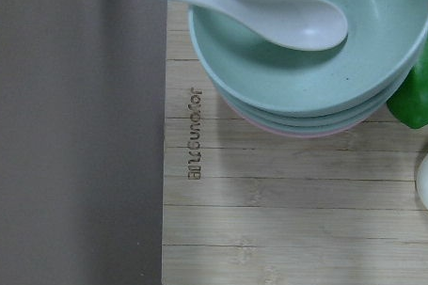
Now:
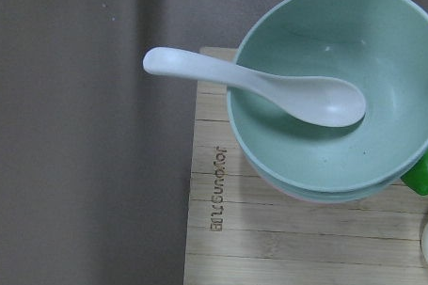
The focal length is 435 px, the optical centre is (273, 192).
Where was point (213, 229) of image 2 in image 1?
[190, 177]
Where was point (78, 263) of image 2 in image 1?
[51, 221]
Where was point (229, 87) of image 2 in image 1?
[190, 5]
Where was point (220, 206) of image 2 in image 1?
[197, 152]
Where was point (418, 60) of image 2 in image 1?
out of view
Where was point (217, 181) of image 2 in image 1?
[193, 125]
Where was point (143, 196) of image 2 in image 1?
[115, 146]
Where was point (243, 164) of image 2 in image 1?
[220, 105]
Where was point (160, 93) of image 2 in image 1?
[128, 34]
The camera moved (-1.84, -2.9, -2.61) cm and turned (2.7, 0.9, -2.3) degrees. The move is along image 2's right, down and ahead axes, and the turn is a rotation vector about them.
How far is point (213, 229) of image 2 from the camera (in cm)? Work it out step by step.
Match in image 1: (190, 177)
Lens distortion: small
With the camera's turn undone = (190, 177) rotated by (-2.7, -0.9, 2.3) degrees = (183, 194)
Shift in y = 194 - 229 = -35 px
Pixels from centre = 194 - 192 = 2 px
Depth = (focal length · move down - pixels from centre · move ahead) / shift = (435 · (-2.9) - 2 · (-2.61)) / (-35) = (-1261.5 - (-5.22)) / (-35) = -1256.28 / (-35) = 35.9 cm
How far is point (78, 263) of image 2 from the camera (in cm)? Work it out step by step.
Match in image 1: (51, 221)
Lens distortion: small
With the camera's turn undone = (51, 221) rotated by (-2.7, -0.9, 2.3) degrees = (40, 233)
Shift in x = 40 - 78 = -38 px
Pixels from centre = 40 - 273 = -233 px
Depth = (focal length · move right - pixels from centre · move ahead) / shift = (435 · (-1.84) - (-233) · (-2.61)) / (-38) = (-800.4 - 608.13) / (-38) = -1408.53 / (-38) = 37.1 cm
